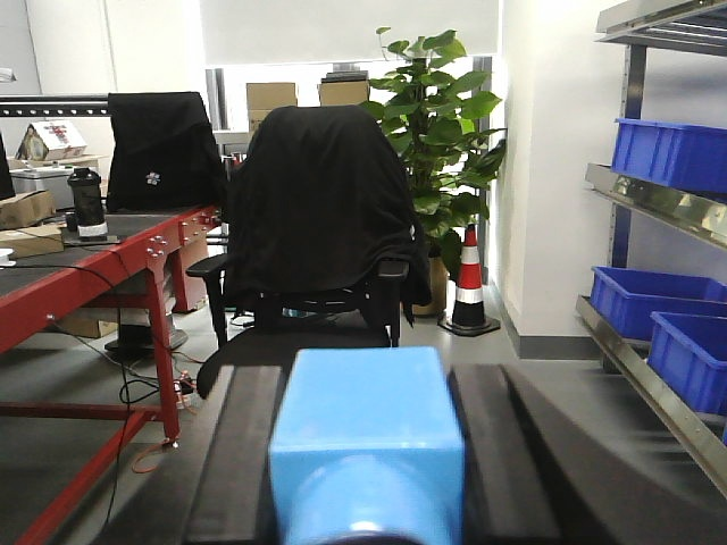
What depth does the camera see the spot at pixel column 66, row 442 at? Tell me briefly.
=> The depth is 2.0 m.
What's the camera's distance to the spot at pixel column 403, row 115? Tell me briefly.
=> 2.7 m.
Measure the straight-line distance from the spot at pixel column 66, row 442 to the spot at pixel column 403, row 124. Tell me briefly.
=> Around 1.9 m, point to point.
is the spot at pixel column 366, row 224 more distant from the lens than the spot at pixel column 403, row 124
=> No.
